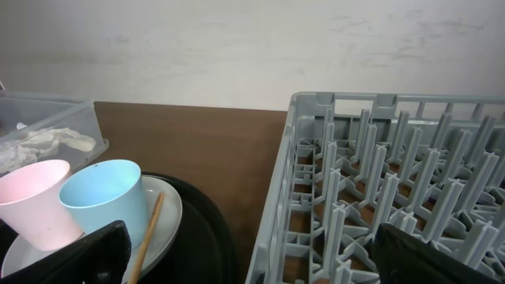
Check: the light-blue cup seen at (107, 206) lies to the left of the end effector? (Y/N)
Y
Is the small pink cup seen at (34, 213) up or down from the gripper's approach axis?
down
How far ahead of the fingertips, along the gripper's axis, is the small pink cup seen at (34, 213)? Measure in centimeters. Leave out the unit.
12.2
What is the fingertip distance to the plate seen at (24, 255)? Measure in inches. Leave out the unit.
12.6
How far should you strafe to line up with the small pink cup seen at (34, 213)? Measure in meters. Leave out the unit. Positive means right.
-0.211
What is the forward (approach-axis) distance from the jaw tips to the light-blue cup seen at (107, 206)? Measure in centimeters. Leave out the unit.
11.1
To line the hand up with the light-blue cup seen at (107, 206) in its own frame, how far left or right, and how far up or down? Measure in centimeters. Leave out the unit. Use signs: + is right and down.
[-12.9, 7.7]
